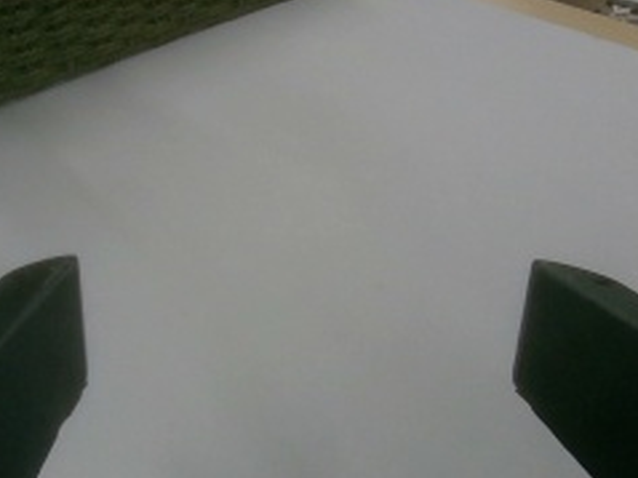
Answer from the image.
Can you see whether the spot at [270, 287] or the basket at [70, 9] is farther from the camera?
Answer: basket at [70, 9]
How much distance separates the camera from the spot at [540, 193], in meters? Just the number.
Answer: 0.309
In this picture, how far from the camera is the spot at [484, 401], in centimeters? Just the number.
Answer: 21.8
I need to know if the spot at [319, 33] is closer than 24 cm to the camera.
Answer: no
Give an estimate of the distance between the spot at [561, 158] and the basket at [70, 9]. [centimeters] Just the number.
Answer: 31.2
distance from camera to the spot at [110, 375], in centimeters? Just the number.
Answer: 21.7
